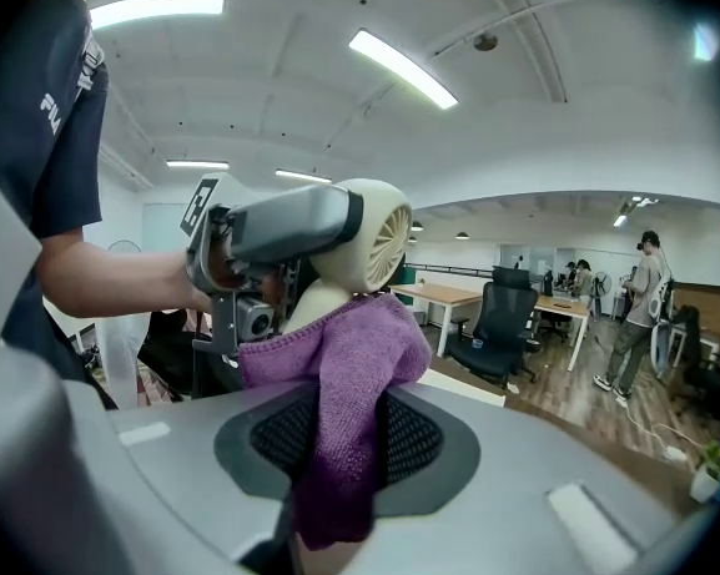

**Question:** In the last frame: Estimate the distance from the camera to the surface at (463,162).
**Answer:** 2.5 m

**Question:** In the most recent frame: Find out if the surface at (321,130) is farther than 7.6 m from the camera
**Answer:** nope

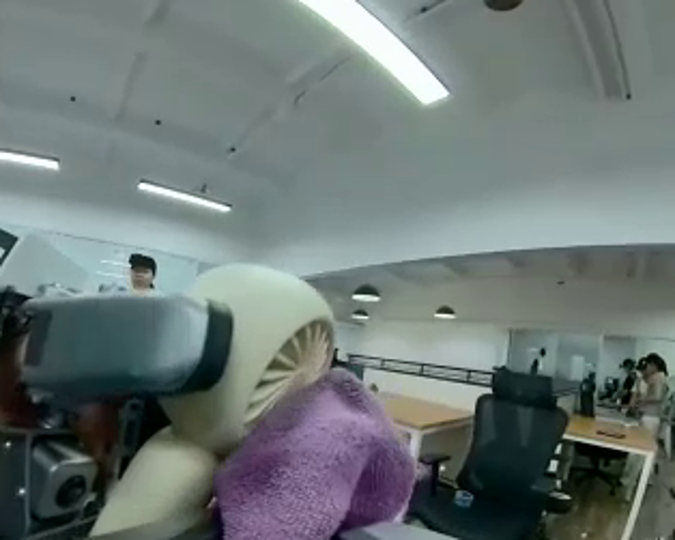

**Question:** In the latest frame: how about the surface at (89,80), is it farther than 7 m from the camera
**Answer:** nope

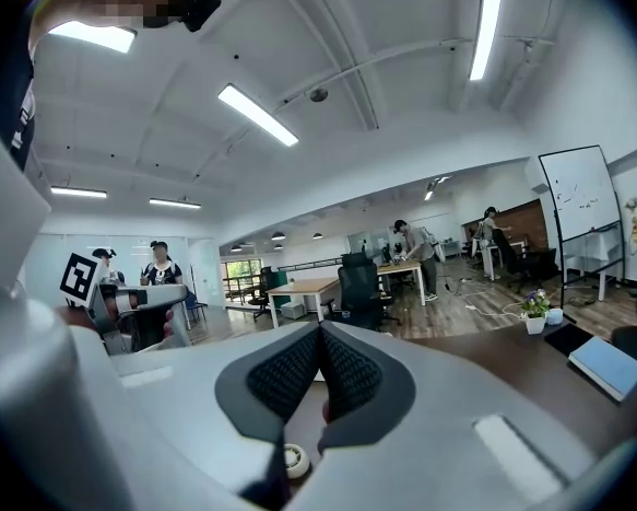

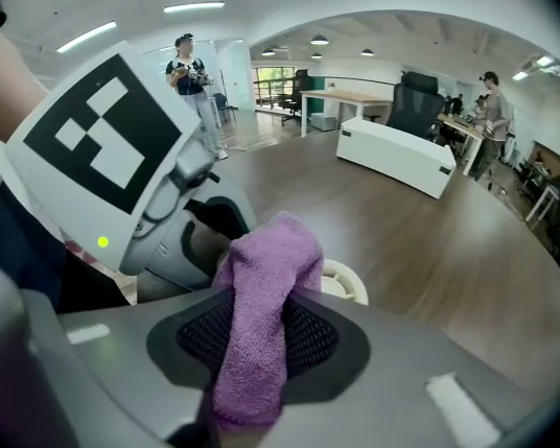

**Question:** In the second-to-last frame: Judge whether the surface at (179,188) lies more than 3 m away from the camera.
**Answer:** yep

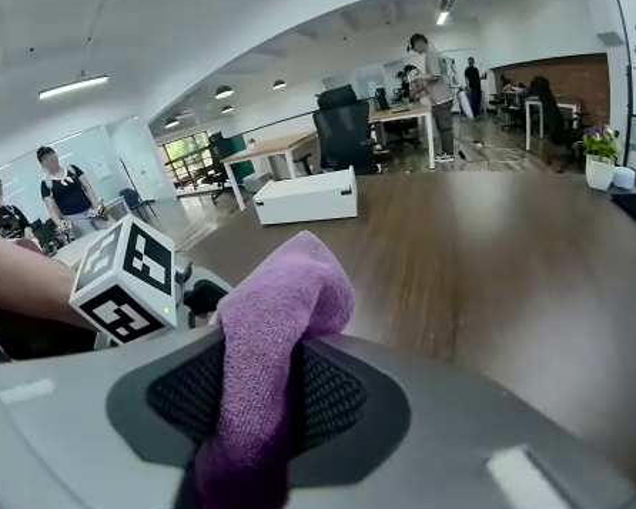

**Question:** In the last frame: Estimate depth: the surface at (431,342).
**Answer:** 0.2 m

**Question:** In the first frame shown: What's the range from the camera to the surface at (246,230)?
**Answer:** 0.1 m

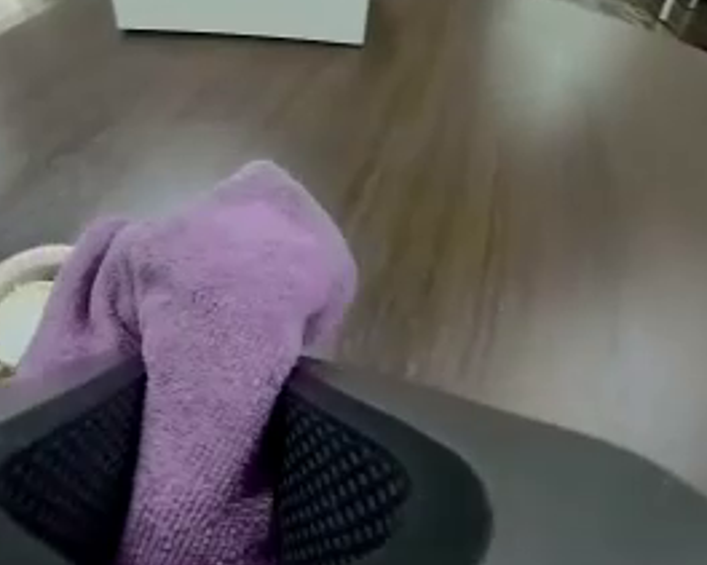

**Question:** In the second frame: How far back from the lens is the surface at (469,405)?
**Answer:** 2.5 m

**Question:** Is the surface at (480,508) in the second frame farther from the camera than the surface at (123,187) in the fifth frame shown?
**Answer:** nope

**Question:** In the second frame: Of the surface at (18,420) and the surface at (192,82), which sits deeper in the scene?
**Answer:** the surface at (192,82)

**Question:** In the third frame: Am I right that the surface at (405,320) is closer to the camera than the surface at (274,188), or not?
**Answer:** yep

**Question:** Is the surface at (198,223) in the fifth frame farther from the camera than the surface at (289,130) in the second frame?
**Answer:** nope

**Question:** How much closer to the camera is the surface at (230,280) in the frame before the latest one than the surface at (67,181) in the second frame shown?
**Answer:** 3.6 m

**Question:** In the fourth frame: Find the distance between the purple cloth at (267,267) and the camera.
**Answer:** 0.1 m

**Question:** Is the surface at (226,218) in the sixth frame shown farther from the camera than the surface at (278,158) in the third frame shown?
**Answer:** nope

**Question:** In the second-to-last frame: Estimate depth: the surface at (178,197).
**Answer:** 4.6 m

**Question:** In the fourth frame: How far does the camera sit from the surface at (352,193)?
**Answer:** 0.3 m

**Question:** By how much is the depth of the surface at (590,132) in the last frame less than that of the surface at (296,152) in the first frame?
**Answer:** 3.5 m

